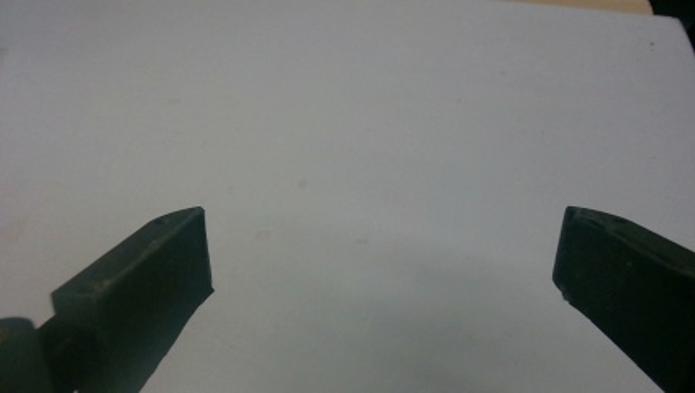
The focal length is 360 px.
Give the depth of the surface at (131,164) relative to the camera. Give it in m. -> 0.26
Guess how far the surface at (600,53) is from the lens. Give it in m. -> 0.31
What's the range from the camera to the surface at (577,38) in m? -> 0.33
